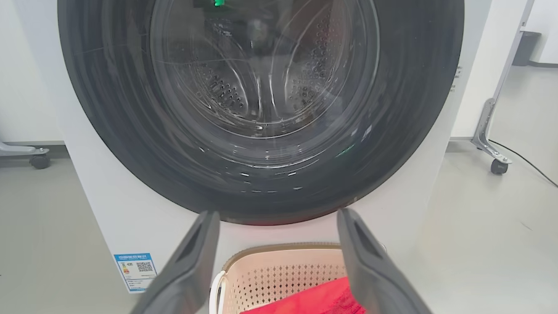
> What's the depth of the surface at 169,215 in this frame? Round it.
Maybe 0.49 meters.
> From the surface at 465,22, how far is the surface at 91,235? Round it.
Looks like 0.84 meters.
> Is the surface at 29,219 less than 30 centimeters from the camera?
No
